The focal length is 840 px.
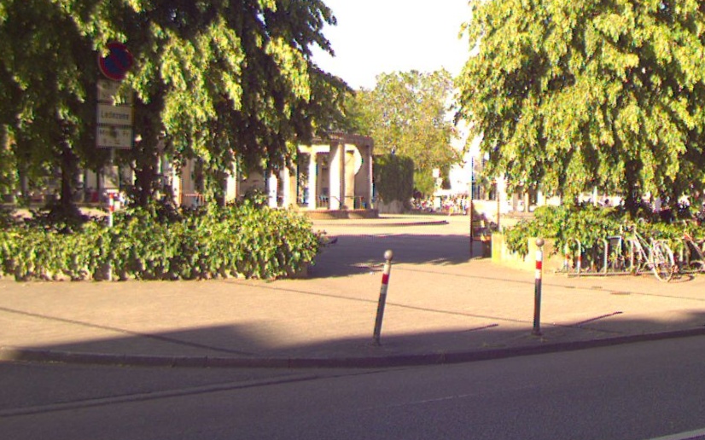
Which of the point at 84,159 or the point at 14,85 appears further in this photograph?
the point at 84,159

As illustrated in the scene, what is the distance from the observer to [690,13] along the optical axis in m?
15.9

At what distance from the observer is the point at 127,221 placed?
13.7m

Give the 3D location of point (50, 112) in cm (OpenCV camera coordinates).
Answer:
(-490, -170, 1414)

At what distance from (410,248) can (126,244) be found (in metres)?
7.33

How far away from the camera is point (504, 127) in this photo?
55.5 ft

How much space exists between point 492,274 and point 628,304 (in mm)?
3447

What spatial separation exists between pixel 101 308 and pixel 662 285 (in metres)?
8.59

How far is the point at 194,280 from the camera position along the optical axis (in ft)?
44.0

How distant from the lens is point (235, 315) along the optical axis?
33.1 feet

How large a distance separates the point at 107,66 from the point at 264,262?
395cm

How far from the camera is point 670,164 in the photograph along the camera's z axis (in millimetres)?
15132

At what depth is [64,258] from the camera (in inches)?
547

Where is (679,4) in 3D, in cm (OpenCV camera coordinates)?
(615, -388, 1517)

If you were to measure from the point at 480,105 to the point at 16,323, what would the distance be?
9.93 meters

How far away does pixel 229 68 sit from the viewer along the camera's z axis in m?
13.6

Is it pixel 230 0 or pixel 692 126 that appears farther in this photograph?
pixel 692 126

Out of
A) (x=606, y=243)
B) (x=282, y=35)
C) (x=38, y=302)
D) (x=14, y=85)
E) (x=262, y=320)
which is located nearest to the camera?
(x=262, y=320)

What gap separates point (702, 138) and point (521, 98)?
3.92 meters

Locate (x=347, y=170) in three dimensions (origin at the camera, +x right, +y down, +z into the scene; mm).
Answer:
(-165, -2392, 41418)

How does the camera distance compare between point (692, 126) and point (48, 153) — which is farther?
point (692, 126)

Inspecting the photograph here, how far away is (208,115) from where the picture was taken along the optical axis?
46.5ft

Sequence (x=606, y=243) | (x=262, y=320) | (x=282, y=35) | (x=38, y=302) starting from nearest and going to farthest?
(x=262, y=320)
(x=38, y=302)
(x=282, y=35)
(x=606, y=243)
